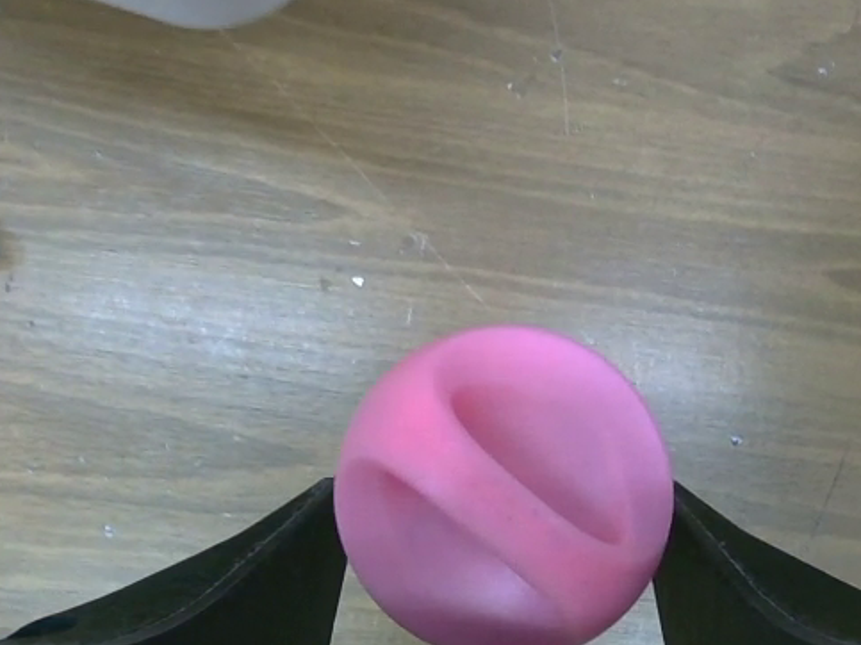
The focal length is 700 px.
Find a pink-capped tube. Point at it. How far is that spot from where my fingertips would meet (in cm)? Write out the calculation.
Where the fingertips would meet: pixel (494, 495), depth: about 14.9 cm
Pink-capped tube: pixel (501, 515), depth: about 9.6 cm
Ahead = object depth - fingertip depth = 9.6 - 14.9 = -5.3 cm
Right of the fingertips: about 0.3 cm
Down from the fingertips: about -0.4 cm
Straight-line distance = sqrt(ahead^2 + right^2 + down^2) = sqrt((-5.3)^2 + 0.3^2 + (-0.4)^2) = 5.3 cm
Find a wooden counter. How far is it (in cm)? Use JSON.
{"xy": [804, 239], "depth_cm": 21.0}
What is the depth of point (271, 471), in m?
0.206
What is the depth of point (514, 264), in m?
0.207
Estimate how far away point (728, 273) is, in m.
0.210
